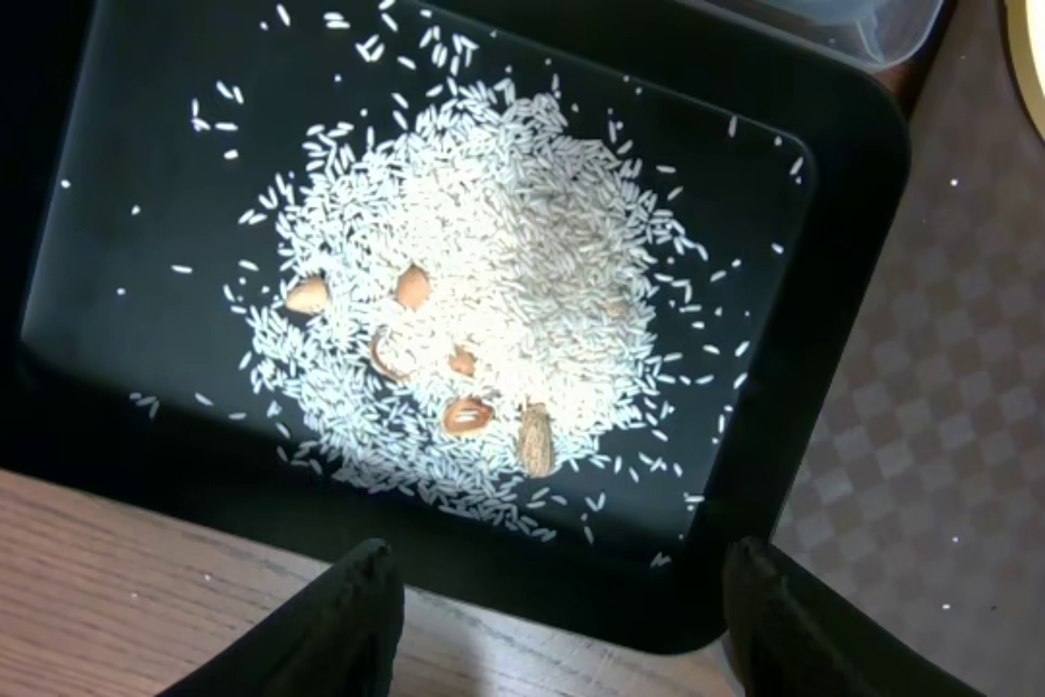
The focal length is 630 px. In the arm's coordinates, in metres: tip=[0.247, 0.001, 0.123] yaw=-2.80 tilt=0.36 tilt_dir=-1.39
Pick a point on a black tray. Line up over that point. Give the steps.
Black tray: pixel (31, 415)
Spot straight below the gripper: (533, 408)
Error right in the image ~ -0.171 m
Error up in the image ~ -0.002 m
Image right, in the arm's axes = (cos(yaw), sin(yaw)) = (cos(-2.80), sin(-2.80)) = (-0.942, -0.335)
Image up, in the arm's axes = (-sin(yaw), cos(yaw)) = (0.335, -0.942)
Move = error right * image right + error up * image up = -0.171 * (-0.942, -0.335) + (-0.002) * (0.335, -0.942) = (0.160, 0.059) m
New position = tip + move = (0.247, 0.001) + (0.160, 0.059) = (0.407, 0.060) m
Length of the move = sqrt(0.160**2 + 0.059**2) = 0.171 m
Already lined up (within 0.02 m)? 0.171 >= 0.02, so no
